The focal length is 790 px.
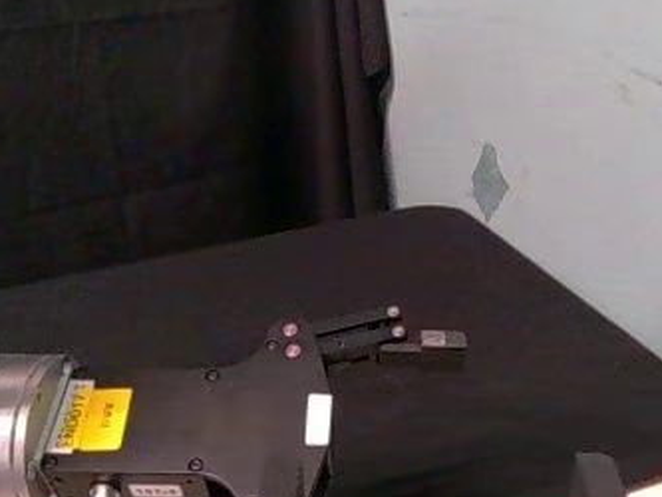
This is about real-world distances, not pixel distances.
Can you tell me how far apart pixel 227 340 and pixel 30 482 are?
0.32 meters

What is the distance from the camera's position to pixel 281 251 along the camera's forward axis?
71.0cm

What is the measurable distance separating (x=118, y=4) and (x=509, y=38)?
0.40 meters

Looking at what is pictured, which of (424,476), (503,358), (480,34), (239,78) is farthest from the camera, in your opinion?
(239,78)

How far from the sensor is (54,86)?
0.78 metres

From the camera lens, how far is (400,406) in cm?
48.6

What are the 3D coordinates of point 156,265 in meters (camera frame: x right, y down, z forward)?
(-0.153, 0.015, 0.710)

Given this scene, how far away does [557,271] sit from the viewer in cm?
61.9

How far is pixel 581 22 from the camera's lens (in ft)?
1.72

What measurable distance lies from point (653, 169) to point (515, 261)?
183mm

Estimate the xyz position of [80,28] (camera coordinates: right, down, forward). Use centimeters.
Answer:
(-24.1, -21.3, 77.7)

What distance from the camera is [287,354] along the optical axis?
0.29m

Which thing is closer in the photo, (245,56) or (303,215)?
(245,56)

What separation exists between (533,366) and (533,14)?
0.873ft

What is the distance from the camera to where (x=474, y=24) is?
67.4cm

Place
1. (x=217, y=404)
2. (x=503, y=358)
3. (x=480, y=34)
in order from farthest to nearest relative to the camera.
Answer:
1. (x=480, y=34)
2. (x=503, y=358)
3. (x=217, y=404)

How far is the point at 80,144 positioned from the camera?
81.3 cm

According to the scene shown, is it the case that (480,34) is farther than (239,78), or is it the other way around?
(239,78)

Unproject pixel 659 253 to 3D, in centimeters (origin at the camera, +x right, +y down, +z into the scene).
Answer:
(21.4, 0.3, 49.2)

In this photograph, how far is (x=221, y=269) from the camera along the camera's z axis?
69.2cm

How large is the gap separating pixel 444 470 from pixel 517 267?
0.823 feet

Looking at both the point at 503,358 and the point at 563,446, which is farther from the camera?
the point at 503,358

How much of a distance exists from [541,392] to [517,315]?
0.10 meters
